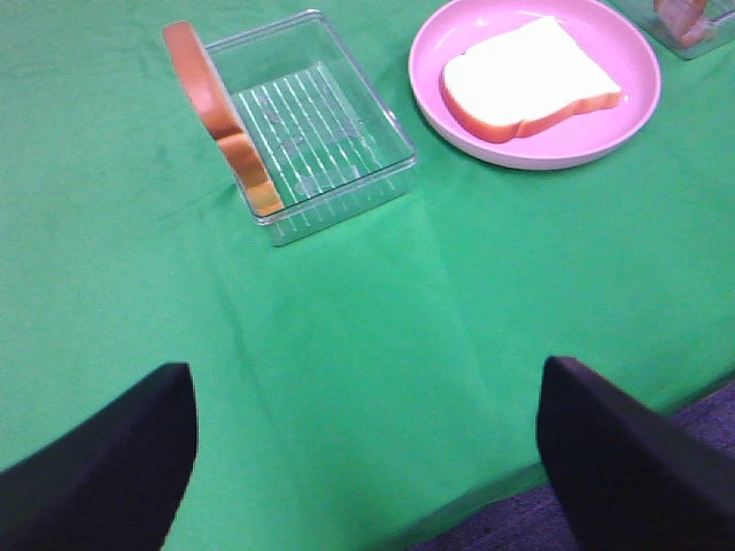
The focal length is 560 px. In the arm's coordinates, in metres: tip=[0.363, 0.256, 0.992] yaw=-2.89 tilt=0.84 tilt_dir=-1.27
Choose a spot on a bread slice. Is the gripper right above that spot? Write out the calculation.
Bread slice: at (524, 79)
Going straight down, the gripper lands at: (375, 495)
Error right in the picture ≈ 0.128 m
Error up in the picture ≈ 0.329 m
Picture right, in the arm's axes = (cos(yaw), sin(yaw)) = (cos(-2.89), sin(-2.89)) = (-0.969, -0.249)
Picture up, in the arm's axes = (-sin(yaw), cos(yaw)) = (0.249, -0.969)
Move = error right × picture right + error up × picture up = 0.128 × (-0.969, -0.249) + 0.329 × (0.249, -0.969) = (-0.042, -0.351) m
Goal = tip + move = (0.363, 0.256) + (-0.042, -0.351) = (0.321, -0.095) m
Length of the move = √((-0.042)² + (-0.351)²) = 0.354 m
Lined up (within 0.02 m)? 0.354 ≥ 0.02, so no
